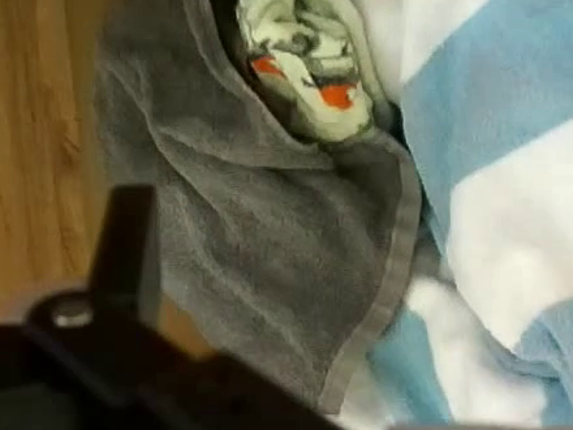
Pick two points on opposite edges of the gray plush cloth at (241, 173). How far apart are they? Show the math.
Actual size ≈ 32.2 cm
Endpoints: (106, 22), (382, 329)
Apparent size = √((382 - 106)² + (329 - 22)²) = 413 px
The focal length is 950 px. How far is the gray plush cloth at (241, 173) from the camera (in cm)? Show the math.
Depth = focal length × actual size / apparent size = 950 × 32.2 / 413 = 74.1 cm
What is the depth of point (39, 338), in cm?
11.2
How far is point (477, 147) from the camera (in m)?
0.608
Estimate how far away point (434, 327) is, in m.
0.674
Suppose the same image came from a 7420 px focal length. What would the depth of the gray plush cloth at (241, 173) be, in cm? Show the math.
Depth = focal length × actual size / apparent size = 7420 × 32.2 / 413 = 578.5 cm
